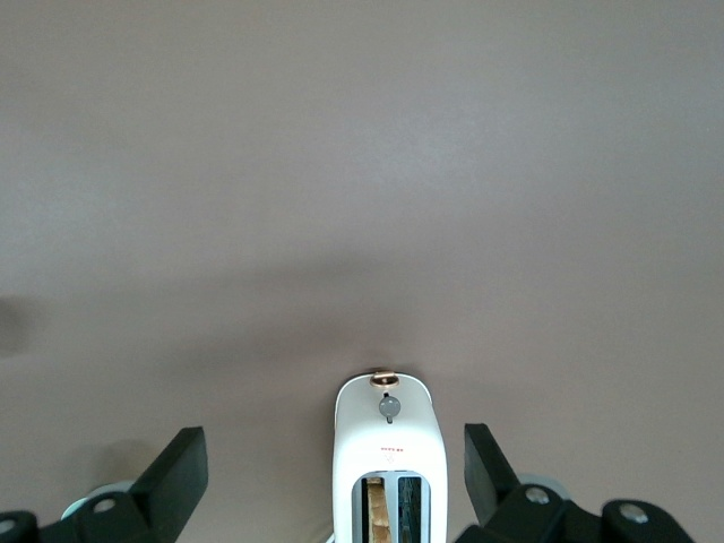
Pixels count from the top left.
Query: Give a pixel on the toaster, and its distance along the optical axis in centimeters. (Use 'null' if it's out of view.)
Result: 390,454, 50.2 cm
Query: the depth at the spot at pixel 291,473 in centimeters?
Result: About 66.3 cm.
